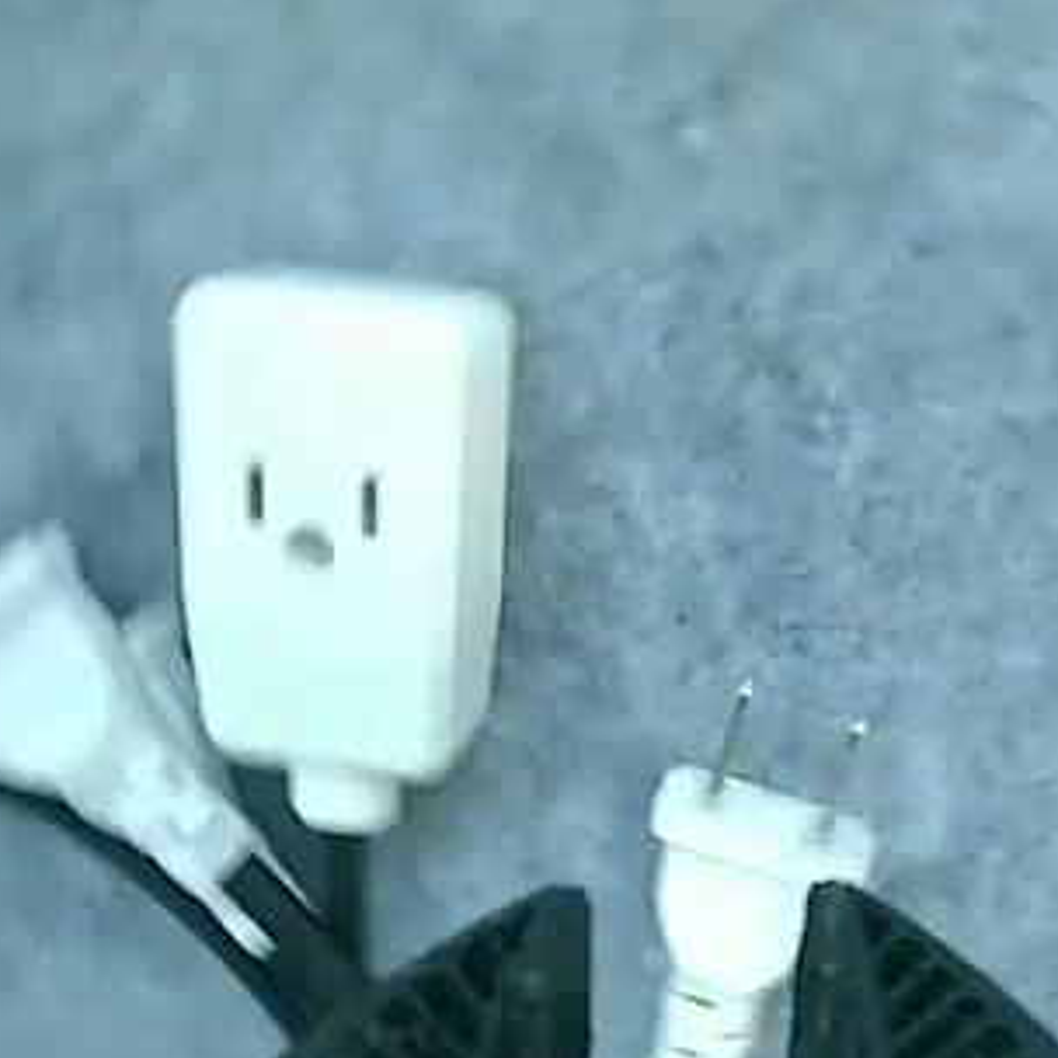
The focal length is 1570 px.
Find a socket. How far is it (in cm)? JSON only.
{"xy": [339, 520], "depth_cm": 15.4}
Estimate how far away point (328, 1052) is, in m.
0.103
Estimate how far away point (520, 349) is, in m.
0.167
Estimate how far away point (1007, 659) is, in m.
0.167
